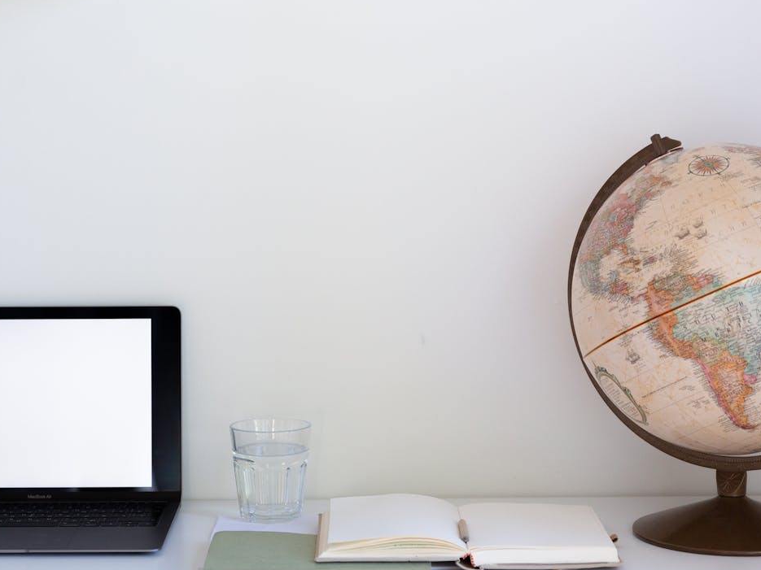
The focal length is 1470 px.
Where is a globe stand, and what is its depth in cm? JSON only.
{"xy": [731, 499], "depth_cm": 143.8}
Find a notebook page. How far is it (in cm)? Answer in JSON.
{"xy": [540, 529], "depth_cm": 140.4}
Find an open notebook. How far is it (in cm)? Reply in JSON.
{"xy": [460, 524], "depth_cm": 143.7}
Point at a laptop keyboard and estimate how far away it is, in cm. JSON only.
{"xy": [26, 515], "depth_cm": 149.6}
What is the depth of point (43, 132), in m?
1.569
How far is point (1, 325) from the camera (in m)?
1.553
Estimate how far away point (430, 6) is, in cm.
155.9
